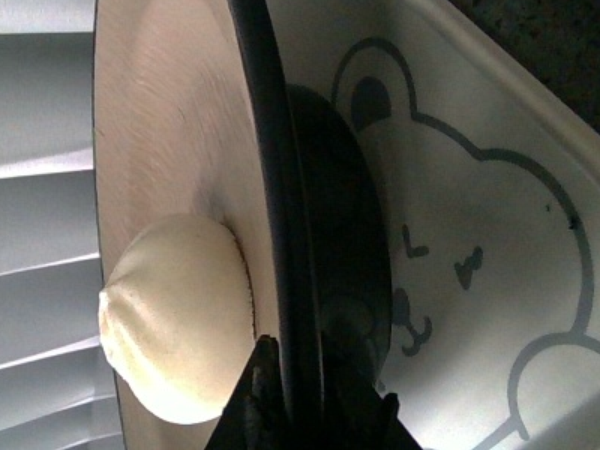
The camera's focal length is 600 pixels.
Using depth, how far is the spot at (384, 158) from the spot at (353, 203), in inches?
It's about 0.5 in.

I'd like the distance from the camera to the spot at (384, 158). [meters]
Around 0.147 m.

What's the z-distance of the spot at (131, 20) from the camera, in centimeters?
Estimated at 19.8 cm.

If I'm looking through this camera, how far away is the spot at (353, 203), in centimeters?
Close to 14.6 cm.

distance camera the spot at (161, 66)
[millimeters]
Around 197 mm.

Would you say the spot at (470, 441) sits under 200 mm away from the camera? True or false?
True.

